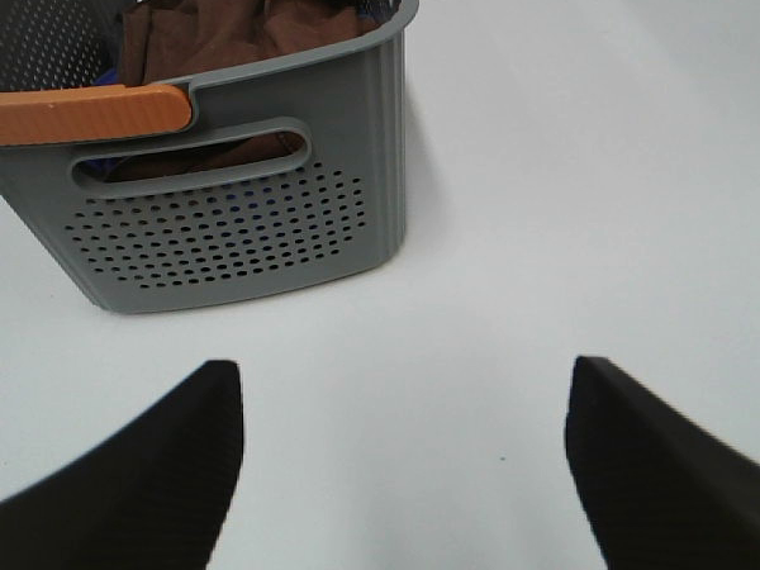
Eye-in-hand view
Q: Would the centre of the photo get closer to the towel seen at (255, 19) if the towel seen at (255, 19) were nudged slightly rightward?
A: Yes.
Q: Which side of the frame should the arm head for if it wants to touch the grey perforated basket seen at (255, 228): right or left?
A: Left.
